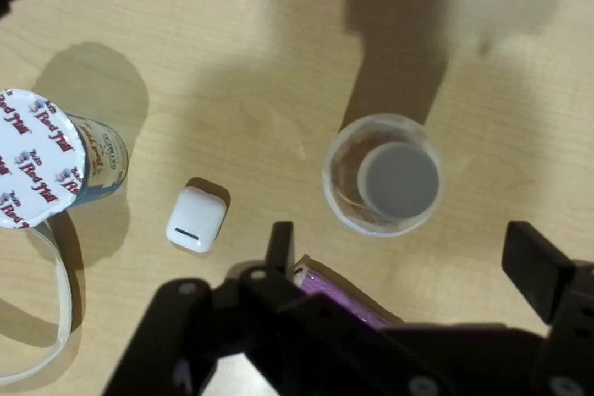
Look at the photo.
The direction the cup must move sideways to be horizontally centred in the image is right.
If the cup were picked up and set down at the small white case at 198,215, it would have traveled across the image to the right.
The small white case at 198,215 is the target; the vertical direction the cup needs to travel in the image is down.
